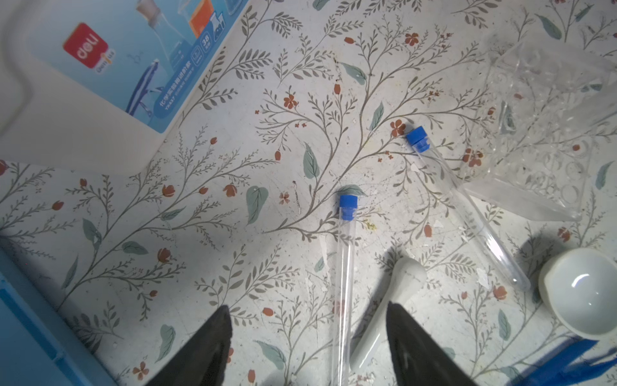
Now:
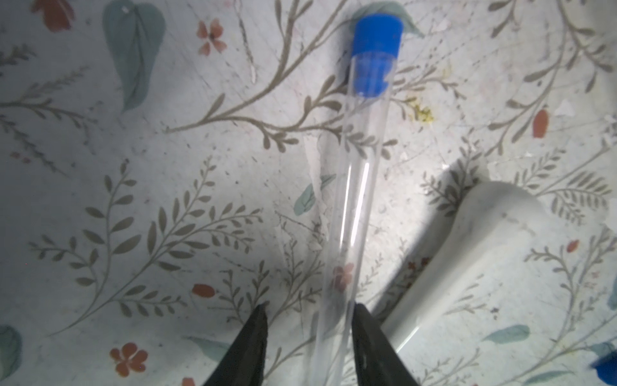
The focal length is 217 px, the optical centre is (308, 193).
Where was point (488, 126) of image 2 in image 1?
[402, 232]
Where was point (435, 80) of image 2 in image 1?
[375, 212]
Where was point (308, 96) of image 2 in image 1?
[321, 219]
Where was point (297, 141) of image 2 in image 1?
[316, 237]
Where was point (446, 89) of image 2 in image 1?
[380, 216]
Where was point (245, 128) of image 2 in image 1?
[294, 231]
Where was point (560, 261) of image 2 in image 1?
[460, 305]
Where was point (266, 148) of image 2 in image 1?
[303, 240]
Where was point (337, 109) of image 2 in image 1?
[333, 224]
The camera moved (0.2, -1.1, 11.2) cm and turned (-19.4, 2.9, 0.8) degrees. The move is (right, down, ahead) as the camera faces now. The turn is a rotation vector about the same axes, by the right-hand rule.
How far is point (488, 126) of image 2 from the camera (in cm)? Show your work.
Match in image 1: (402, 232)
Lens distortion: small
Without the rotation = (402, 232) rotated by (19.4, -2.9, -0.8) degrees = (389, 157)
Disparity in x = 389 − 488 = -99 px
Pixels from centre = 389 − 308 = 81 px
Depth = (focal length × move right − pixels from centre × move ahead) ÷ disparity = (217 × 0.2 − 81 × 11.2) ÷ (-99) = (43.4 − 907.2) ÷ (-99) = -863.8 ÷ (-99) = 8.7 cm
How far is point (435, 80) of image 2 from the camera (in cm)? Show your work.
Match in image 1: (375, 212)
Lens distortion: small, but non-square pixels can throw off triangulation
Depth ≈ 8.4 cm
